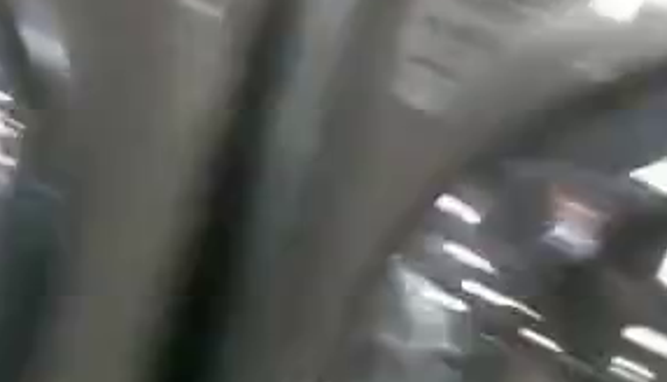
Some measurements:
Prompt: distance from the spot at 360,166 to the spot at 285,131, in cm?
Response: Approximately 6.3cm.

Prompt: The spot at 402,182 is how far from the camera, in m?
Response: 0.529m.

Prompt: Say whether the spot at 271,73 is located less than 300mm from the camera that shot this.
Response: no

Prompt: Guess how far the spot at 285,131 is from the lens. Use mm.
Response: It's roughly 566mm from the lens.

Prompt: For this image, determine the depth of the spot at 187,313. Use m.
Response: Its depth is about 0.545m.

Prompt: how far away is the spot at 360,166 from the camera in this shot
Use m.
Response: About 0.541m.

